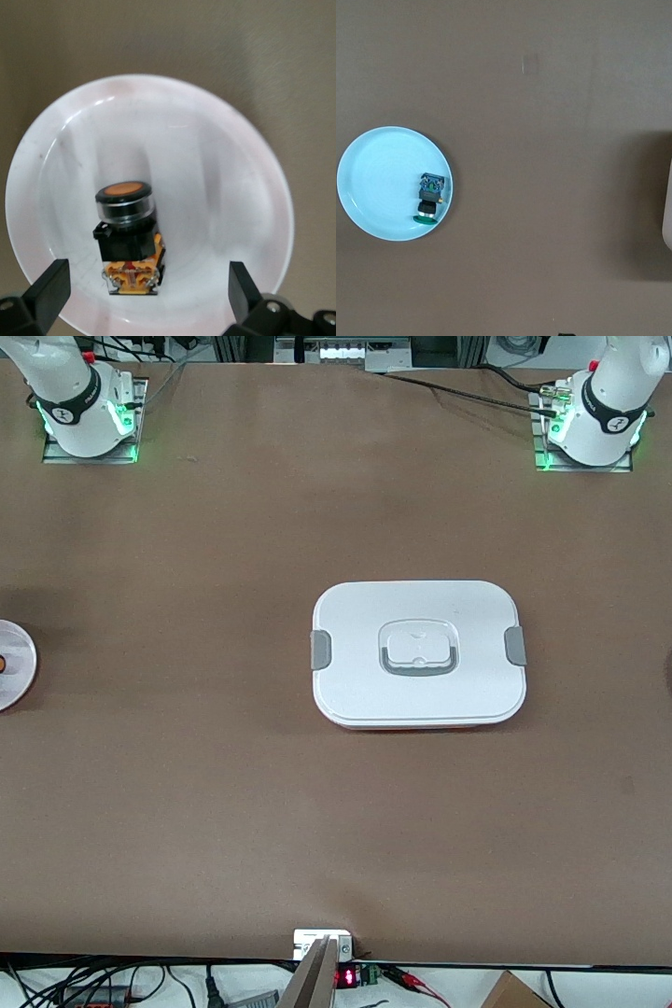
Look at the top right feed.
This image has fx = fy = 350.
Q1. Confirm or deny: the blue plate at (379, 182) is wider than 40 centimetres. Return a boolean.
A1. false

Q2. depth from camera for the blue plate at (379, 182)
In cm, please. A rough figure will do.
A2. 57

